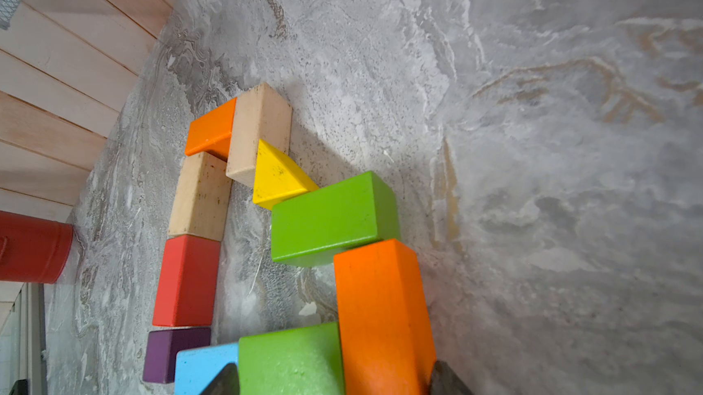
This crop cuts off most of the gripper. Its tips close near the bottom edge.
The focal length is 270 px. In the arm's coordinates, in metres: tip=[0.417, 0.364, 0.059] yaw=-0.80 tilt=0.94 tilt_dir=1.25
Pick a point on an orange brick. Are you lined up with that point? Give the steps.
Orange brick: pixel (384, 328)
Spot straight below the gripper: (353, 374)
Offset right in the picture: about 0.014 m
Offset up in the picture: about 0.016 m
Picture right, in the arm's axes = (cos(yaw), sin(yaw)) = (cos(-0.80), sin(-0.80)) = (0.697, -0.717)
Picture up, in the arm's axes = (-sin(yaw), cos(yaw)) = (0.717, 0.697)
Move = offset right * picture right + offset up * picture up = 0.014 * (0.697, -0.717) + 0.016 * (0.717, 0.697) = (0.021, 0.001) m
Target = tip + move = (0.417, 0.364) + (0.021, 0.001) = (0.438, 0.365) m
Distance to move = sqrt(0.021^2 + 0.001^2) = 0.021 m
Lined up (within 0.02 m)? 0.021 >= 0.02, so no
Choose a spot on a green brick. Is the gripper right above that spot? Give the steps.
Green brick: pixel (330, 218)
Spot straight below the gripper: (353, 374)
Offset right in the picture: about -0.011 m
Offset up in the picture: about 0.061 m
Picture right, in the arm's axes = (cos(yaw), sin(yaw)) = (cos(-0.80), sin(-0.80)) = (0.697, -0.717)
Picture up, in the arm's axes = (-sin(yaw), cos(yaw)) = (0.717, 0.697)
Move = offset right * picture right + offset up * picture up = -0.011 * (0.697, -0.717) + 0.061 * (0.717, 0.697) = (0.036, 0.050) m
Target = tip + move = (0.417, 0.364) + (0.036, 0.050) = (0.453, 0.414) m
Distance to move = sqrt(0.036^2 + 0.050^2) = 0.062 m
Lined up (within 0.02 m)? 0.062 >= 0.02, so no
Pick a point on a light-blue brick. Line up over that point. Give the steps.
Light-blue brick: pixel (201, 372)
Spot straight below the gripper: (353, 374)
Offset right in the picture: about -0.096 m
Offset up in the picture: about -0.007 m
Picture right, in the arm's axes = (cos(yaw), sin(yaw)) = (cos(-0.80), sin(-0.80)) = (0.697, -0.717)
Picture up, in the arm's axes = (-sin(yaw), cos(yaw)) = (0.717, 0.697)
Move = offset right * picture right + offset up * picture up = -0.096 * (0.697, -0.717) + (-0.007) * (0.717, 0.697) = (-0.072, 0.064) m
Target = tip + move = (0.417, 0.364) + (-0.072, 0.064) = (0.345, 0.428) m
Distance to move = sqrt((-0.072)^2 + 0.064^2) = 0.096 m
Lined up already (within 0.02 m)? 0.096 >= 0.02, so no
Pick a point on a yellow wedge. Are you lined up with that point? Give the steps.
Yellow wedge: pixel (277, 178)
Spot straight below the gripper: (353, 374)
Offset right in the picture: about -0.046 m
Offset up in the picture: about 0.089 m
Picture right, in the arm's axes = (cos(yaw), sin(yaw)) = (cos(-0.80), sin(-0.80)) = (0.697, -0.717)
Picture up, in the arm's axes = (-sin(yaw), cos(yaw)) = (0.717, 0.697)
Move = offset right * picture right + offset up * picture up = -0.046 * (0.697, -0.717) + 0.089 * (0.717, 0.697) = (0.032, 0.095) m
Target = tip + move = (0.417, 0.364) + (0.032, 0.095) = (0.449, 0.459) m
Distance to move = sqrt(0.032^2 + 0.095^2) = 0.100 m
Lined up (within 0.02 m)? 0.100 >= 0.02, so no
